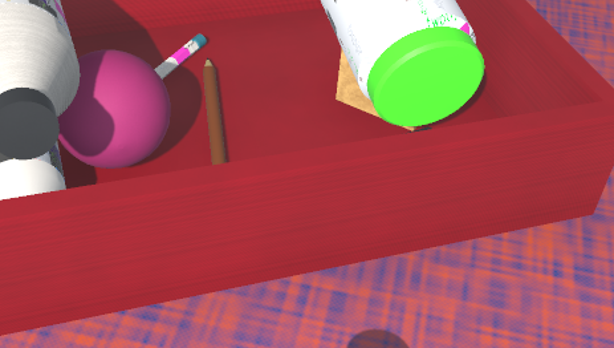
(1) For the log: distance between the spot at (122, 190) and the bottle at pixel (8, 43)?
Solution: Somewhere around 3.5 inches.
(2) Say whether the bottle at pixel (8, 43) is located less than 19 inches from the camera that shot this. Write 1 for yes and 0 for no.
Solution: 1
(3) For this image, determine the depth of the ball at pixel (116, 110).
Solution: The depth is 17.4 inches.
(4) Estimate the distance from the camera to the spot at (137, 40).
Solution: Somewhere near 23.2 inches.
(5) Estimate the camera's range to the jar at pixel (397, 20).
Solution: Around 17.0 inches.
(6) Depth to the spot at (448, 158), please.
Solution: The camera is 16.5 inches from the spot at (448, 158).
